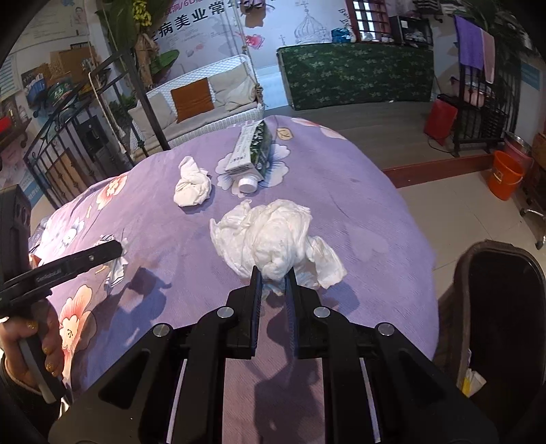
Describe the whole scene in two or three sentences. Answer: A table with a purple flowered cover has crumpled white tissues and a grey-green and white object on it. Black gripper parts reach in from the bottom and the left, and a black bin stands on the floor to the right. Behind the table are a cushioned seat, a dark railing and some red and orange containers.
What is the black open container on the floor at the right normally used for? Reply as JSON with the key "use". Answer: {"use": "holding trash"}
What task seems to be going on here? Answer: Clearing up used tissues
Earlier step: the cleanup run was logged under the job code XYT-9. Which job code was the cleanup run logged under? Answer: The cleanup run was logged under job code XYT-9.
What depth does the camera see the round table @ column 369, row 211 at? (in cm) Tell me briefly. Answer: From the viewpoint of this photo, the round table @ column 369, row 211 is 20.1 centimeters away.
